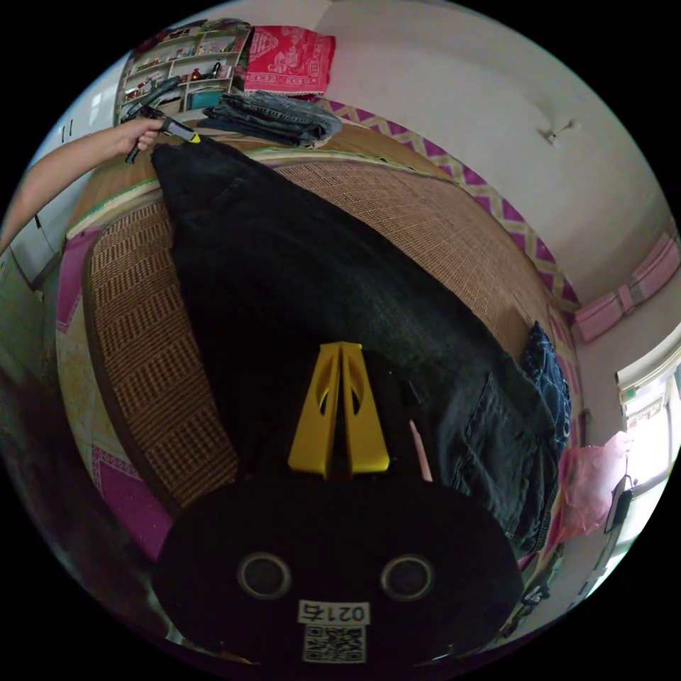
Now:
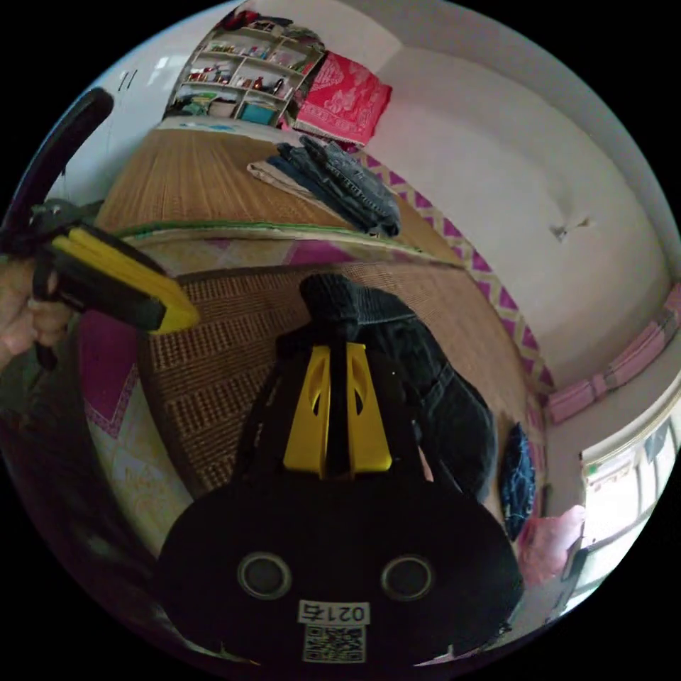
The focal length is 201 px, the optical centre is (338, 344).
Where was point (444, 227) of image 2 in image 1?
[425, 148]
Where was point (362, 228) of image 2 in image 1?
[293, 143]
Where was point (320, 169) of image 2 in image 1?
[241, 112]
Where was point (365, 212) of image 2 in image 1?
[289, 127]
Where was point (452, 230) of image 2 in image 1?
[434, 149]
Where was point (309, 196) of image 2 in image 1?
[239, 137]
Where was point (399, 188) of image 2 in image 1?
[370, 122]
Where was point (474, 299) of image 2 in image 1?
[467, 206]
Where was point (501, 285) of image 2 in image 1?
[501, 197]
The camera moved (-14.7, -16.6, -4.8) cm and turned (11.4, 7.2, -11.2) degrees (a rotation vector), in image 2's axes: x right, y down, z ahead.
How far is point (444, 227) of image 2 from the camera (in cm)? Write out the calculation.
Match in image 1: (425, 148)
Lens distortion: too large to triangulate
Estimated depth ≈ 178.5 cm
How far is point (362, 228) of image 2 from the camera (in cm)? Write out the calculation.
Match in image 1: (293, 143)
Lens distortion: too large to triangulate
Estimated depth ≈ 53.5 cm
